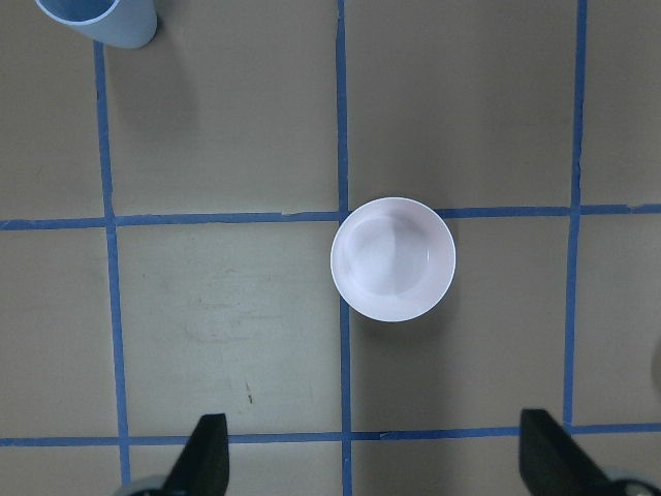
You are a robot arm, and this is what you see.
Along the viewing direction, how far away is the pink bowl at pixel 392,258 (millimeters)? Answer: approx. 495 millimeters
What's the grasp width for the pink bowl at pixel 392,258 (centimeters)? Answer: approx. 11.9 centimeters
